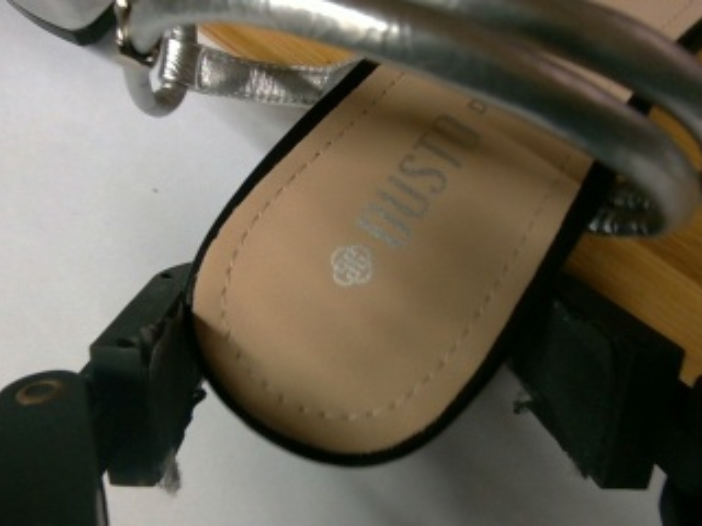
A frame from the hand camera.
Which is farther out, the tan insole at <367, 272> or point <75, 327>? point <75, 327>
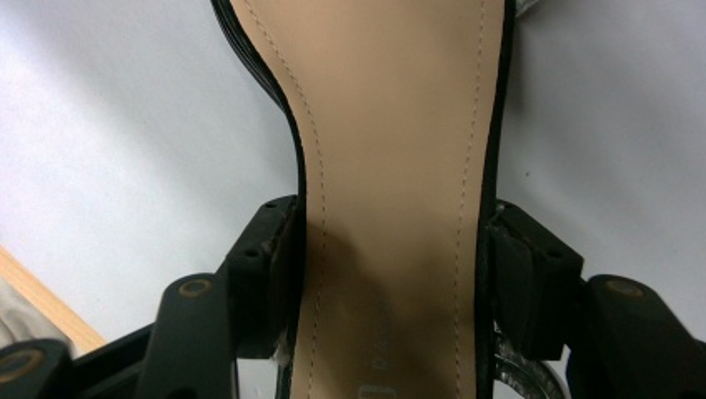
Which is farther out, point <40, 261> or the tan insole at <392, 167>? point <40, 261>
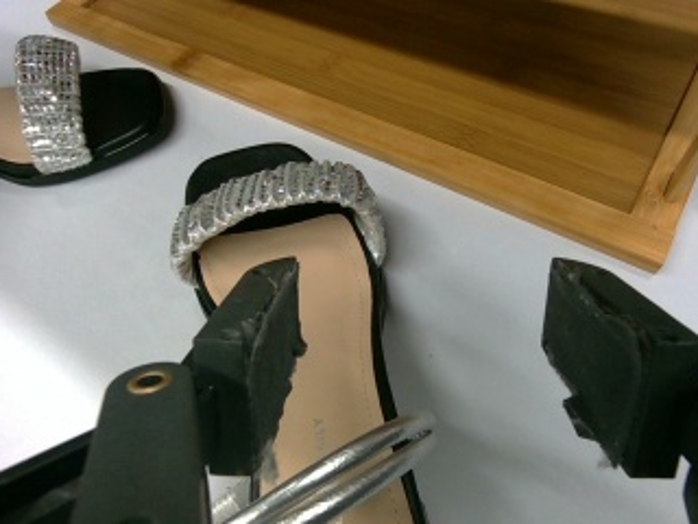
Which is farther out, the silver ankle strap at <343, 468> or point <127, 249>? point <127, 249>
